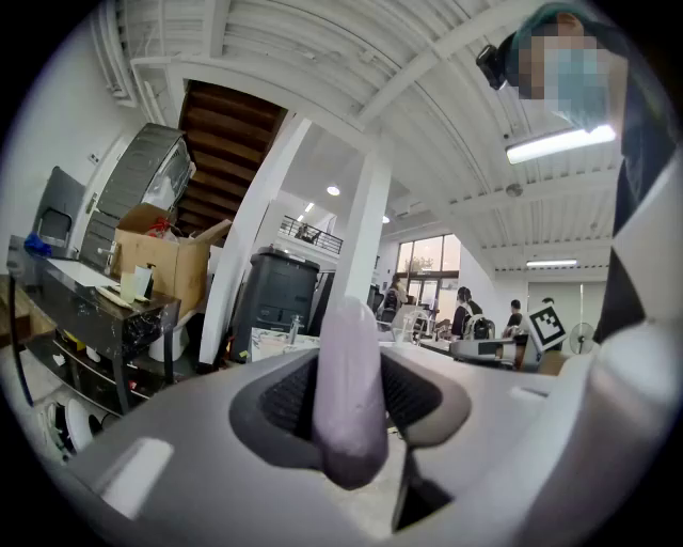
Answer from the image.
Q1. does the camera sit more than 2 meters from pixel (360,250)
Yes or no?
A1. no

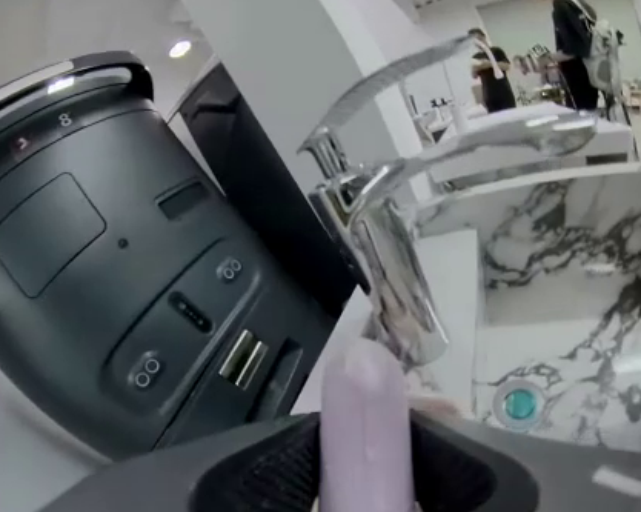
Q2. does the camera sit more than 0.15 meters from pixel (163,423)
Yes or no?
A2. yes

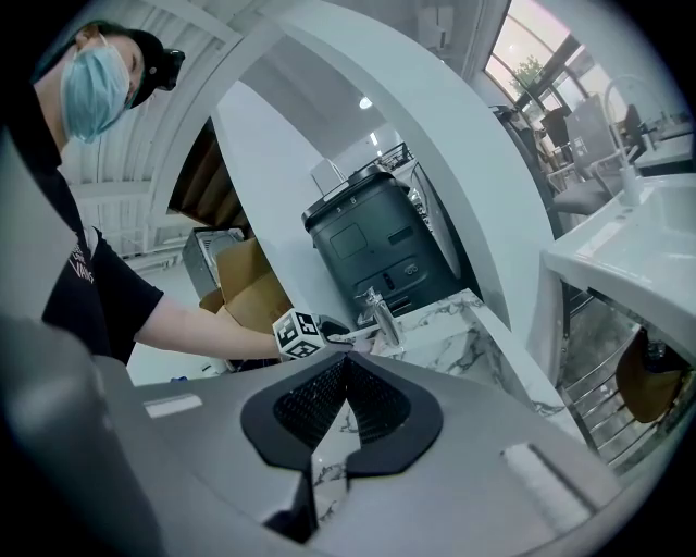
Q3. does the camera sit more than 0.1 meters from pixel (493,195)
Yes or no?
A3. yes

